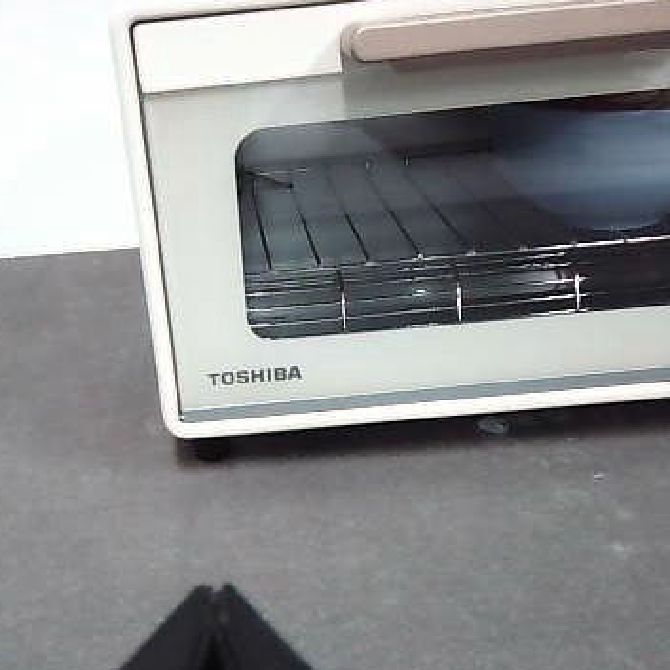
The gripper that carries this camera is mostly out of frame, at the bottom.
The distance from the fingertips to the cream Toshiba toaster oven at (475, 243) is 28 cm.
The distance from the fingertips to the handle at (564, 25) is 27 cm.
